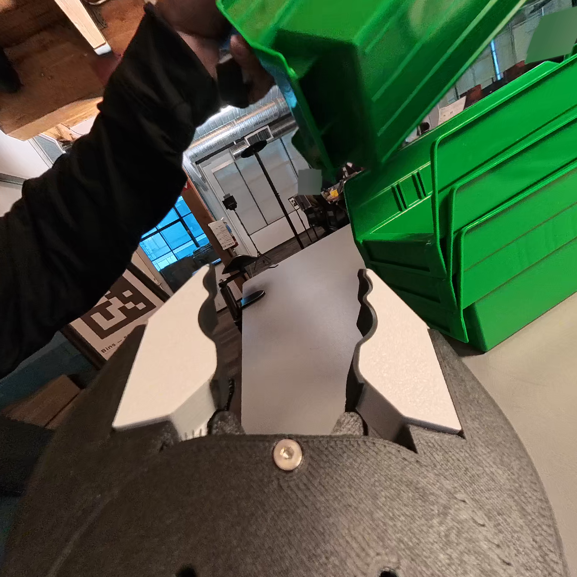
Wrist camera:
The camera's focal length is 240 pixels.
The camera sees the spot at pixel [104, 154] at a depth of 243 mm.
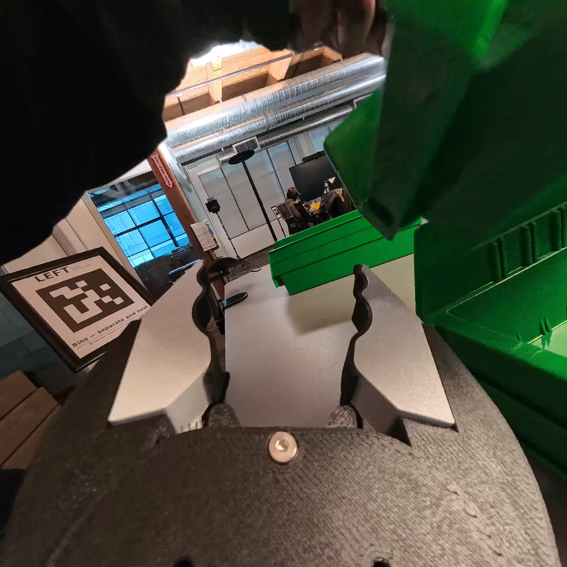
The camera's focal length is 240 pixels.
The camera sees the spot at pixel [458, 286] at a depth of 140 mm.
